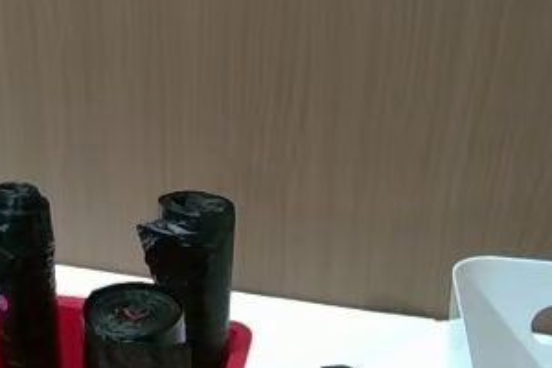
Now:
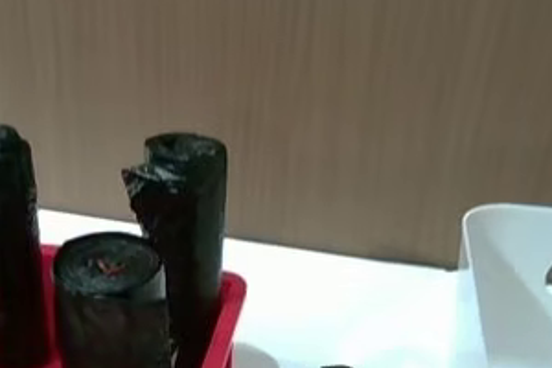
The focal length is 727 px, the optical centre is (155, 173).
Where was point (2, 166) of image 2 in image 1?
[24, 222]
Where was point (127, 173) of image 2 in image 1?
[142, 229]
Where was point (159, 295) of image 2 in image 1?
[180, 340]
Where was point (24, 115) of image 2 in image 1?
[35, 172]
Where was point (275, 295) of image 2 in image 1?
[278, 344]
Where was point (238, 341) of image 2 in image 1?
out of view
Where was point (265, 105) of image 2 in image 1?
[264, 164]
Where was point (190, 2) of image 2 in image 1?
[193, 68]
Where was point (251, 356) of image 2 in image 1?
out of view
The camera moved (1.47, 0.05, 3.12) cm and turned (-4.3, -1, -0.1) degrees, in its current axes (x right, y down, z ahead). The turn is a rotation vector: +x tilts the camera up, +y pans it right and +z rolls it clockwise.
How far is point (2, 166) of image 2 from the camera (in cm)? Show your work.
In image 1: (24, 222)
Lens distortion: small
Without the rotation = (24, 222) rotated by (4.3, 1, 0.1) degrees = (37, 167)
Disparity in x = 37 - 2 = 35 px
Pixels from centre = 37 - 155 = -118 px
Depth = (focal length × move right - pixels from centre × move ahead) / disparity = (727 × 1.47 - (-118) × 3.12) / 35 = (1068.69 - (-368.16)) / 35 = 1436.85 / 35 = 41.1 cm
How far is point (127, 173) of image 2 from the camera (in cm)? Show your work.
In image 1: (142, 229)
Lens distortion: small
Without the rotation = (142, 229) rotated by (4.3, 1, 0.1) degrees = (155, 174)
Disparity in x = 155 - 127 = 28 px
Pixels from centre = 155 - 155 = 0 px
Depth = (focal length × move right - pixels from centre × move ahead) / disparity = (727 × 1.47 - 0 × 3.12) / 28 = (1068.69 - 0) / 28 = 1068.69 / 28 = 38.2 cm
